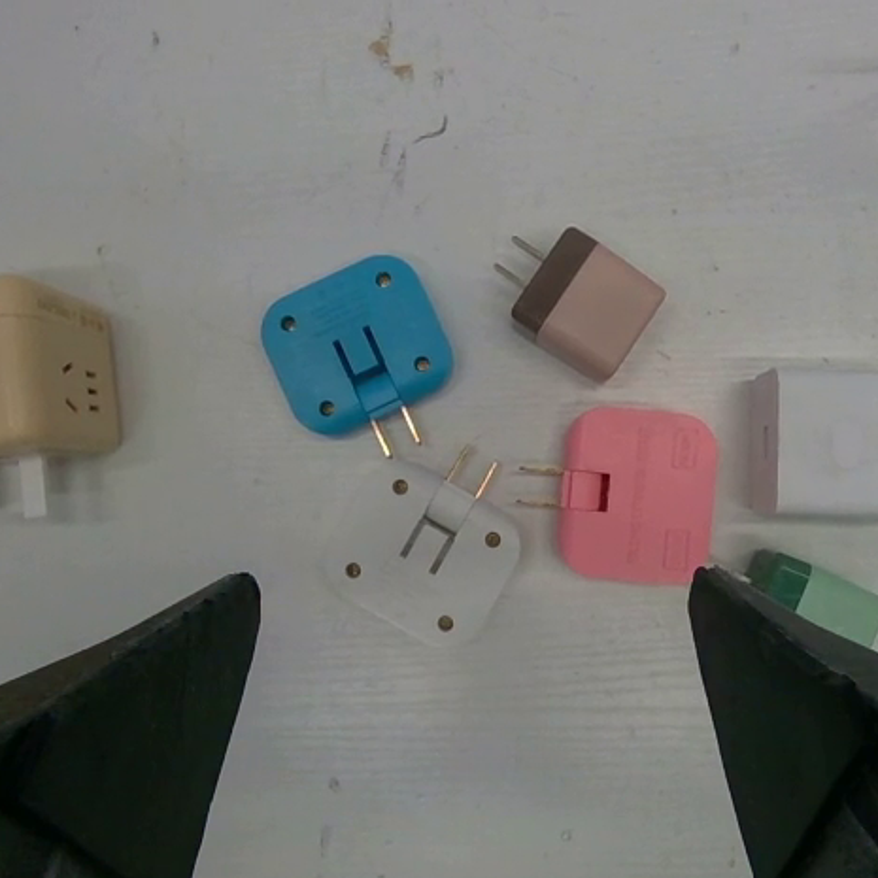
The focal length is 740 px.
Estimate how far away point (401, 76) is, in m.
0.30
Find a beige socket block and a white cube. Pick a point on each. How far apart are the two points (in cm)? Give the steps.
Beige socket block: at (6, 371), depth ≈ 23.7 cm
White cube: at (844, 446), depth ≈ 25.8 cm
Gap across the image ≈ 28.3 cm
Depth gap = 25.8 − 23.7 = 2.1 cm
Distance = √(gap across the image² + depth gap²) = √(28.3² + 2.1²) = 28.4 cm
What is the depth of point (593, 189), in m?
0.29
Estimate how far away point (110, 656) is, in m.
0.10
